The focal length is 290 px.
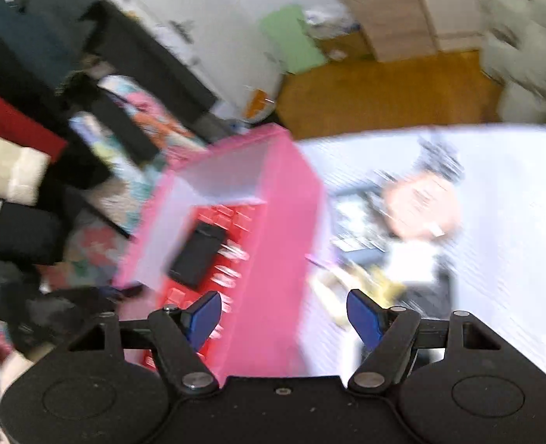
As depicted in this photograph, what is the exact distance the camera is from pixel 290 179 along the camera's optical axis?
0.283 metres

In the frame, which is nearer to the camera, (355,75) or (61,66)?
(61,66)

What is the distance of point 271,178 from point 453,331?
8.13 inches

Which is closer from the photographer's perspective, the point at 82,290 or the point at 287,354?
the point at 287,354

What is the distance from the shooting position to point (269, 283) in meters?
0.236

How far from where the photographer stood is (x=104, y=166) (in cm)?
73.8

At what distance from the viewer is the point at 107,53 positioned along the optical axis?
75.3 centimetres

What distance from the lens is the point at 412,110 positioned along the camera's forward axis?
133.1 centimetres

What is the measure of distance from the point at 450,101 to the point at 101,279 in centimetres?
174.6

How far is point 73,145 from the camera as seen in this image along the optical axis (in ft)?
2.135

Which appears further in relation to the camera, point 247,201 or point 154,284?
point 247,201

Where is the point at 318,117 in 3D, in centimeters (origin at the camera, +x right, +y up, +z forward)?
(28.6, 66.1, 173.7)

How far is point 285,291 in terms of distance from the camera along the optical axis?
0.834ft

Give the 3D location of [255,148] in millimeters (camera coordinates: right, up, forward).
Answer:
(-21, 87, 337)

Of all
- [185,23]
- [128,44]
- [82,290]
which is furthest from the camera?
[185,23]

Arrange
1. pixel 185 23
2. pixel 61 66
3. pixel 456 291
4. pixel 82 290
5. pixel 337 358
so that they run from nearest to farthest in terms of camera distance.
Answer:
pixel 456 291
pixel 337 358
pixel 82 290
pixel 61 66
pixel 185 23

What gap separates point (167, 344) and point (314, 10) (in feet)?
7.339

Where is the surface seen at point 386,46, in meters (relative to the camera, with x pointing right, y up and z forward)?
(0.746, 1.178, 1.575)

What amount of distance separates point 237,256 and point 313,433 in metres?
0.312

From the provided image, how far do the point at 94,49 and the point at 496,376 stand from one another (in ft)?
3.747

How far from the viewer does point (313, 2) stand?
5.632 feet

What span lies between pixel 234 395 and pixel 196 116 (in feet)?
3.633

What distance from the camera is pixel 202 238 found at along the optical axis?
1.235ft
